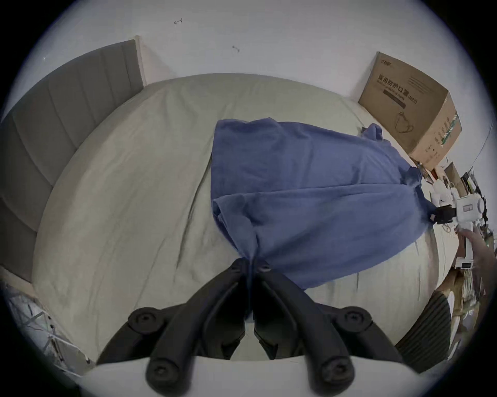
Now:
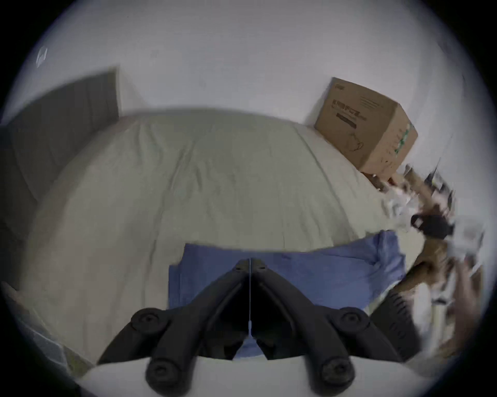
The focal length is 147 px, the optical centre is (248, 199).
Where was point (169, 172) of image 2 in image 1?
[204, 134]
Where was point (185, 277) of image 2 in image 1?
hidden
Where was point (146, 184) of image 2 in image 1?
[175, 148]
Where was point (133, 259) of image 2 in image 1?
[153, 247]
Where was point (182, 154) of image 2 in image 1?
[220, 115]
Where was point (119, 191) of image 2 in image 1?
[141, 159]
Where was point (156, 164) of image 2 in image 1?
[189, 126]
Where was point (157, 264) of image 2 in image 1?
[186, 256]
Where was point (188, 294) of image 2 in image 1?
hidden
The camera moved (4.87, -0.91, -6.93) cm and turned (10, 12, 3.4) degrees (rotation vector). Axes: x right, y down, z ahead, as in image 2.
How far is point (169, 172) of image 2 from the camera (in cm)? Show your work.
Match in image 1: (204, 134)
Lens distortion: too large to triangulate
Depth by eye ≈ 33.4 cm
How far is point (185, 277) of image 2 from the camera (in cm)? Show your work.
Match in image 1: hidden, so can't triangulate
Depth by eye ≈ 19.0 cm
